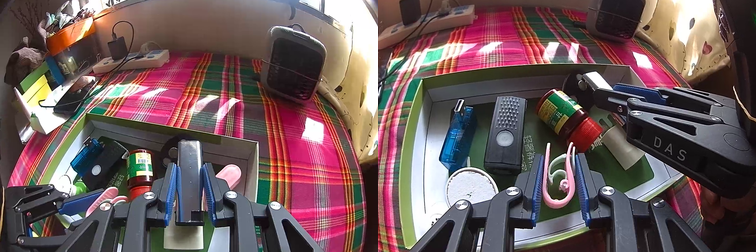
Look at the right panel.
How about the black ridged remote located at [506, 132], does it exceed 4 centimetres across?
no
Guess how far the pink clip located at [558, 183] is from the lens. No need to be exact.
12 centimetres
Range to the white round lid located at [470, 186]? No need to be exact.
8 centimetres
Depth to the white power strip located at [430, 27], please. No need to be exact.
23 centimetres
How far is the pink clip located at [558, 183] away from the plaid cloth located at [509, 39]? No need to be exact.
24 centimetres
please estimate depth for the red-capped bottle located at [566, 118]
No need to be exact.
13 centimetres
